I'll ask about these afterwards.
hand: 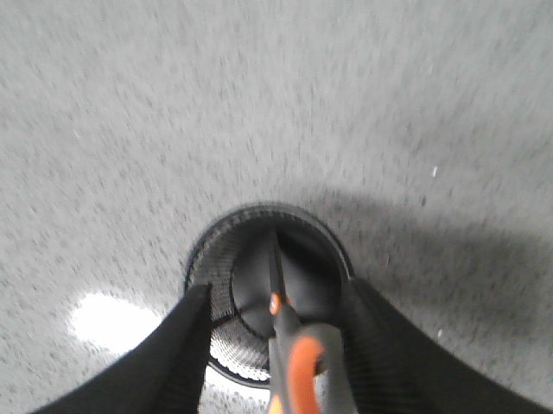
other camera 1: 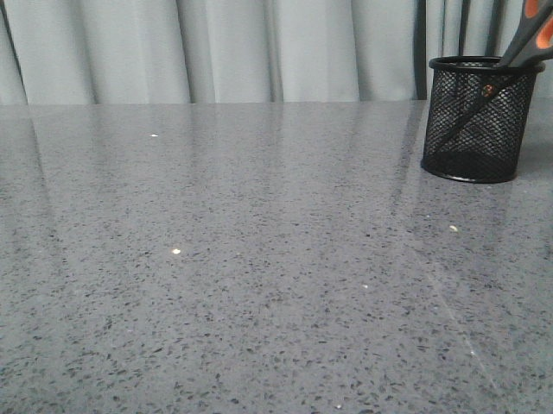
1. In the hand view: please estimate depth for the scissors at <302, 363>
0.107 meters.
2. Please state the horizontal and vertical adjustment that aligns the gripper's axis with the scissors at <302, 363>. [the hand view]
0.005 meters right; 0.006 meters down.
